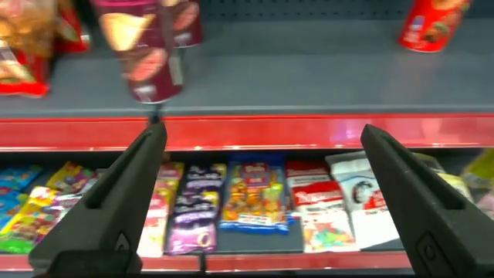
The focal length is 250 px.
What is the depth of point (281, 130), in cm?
29.2
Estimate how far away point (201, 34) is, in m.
0.429
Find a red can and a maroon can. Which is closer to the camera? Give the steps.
Red can: at (436, 15), depth ≈ 36.5 cm
Maroon can: at (136, 25), depth ≈ 24.7 cm
Compare the depths: 24.7 < 36.5
Answer: maroon can
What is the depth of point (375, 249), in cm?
59.9
